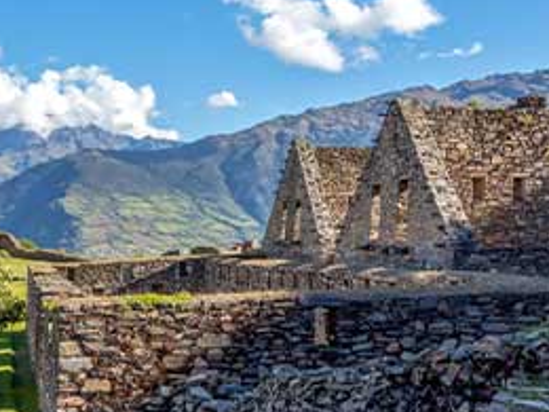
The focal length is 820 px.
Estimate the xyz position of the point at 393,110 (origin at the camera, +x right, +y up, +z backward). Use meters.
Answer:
(2.40, 1.94, -17.37)

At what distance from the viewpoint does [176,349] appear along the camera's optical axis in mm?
10016

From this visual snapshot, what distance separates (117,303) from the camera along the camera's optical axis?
9.96 m

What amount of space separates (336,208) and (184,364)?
1161cm

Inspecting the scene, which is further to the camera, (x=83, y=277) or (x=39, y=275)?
(x=83, y=277)

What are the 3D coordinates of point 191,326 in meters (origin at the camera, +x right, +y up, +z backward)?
(-1.04, -1.50, -10.09)

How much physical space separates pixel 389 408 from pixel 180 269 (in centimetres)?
1720

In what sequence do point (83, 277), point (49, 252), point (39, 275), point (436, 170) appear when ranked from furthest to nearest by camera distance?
point (49, 252) → point (83, 277) → point (39, 275) → point (436, 170)

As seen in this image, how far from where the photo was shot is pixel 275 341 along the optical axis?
33.6 ft

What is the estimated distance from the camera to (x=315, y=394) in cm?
687

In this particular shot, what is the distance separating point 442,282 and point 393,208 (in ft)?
16.8

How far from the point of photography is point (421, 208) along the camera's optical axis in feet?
52.2

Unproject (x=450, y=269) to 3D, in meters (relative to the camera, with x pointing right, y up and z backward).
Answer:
(3.01, -1.11, -14.69)

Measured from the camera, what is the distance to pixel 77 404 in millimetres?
9742

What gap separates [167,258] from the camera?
23726mm

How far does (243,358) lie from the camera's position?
1014 centimetres

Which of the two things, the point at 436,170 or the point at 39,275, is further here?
the point at 39,275

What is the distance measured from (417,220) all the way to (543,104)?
4.58 meters

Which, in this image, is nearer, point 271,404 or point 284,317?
point 271,404

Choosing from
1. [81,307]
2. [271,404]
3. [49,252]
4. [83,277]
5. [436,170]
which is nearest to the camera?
[271,404]

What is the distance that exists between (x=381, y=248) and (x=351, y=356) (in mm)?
6915

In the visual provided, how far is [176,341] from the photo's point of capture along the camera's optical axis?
395 inches

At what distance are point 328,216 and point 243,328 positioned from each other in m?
10.4
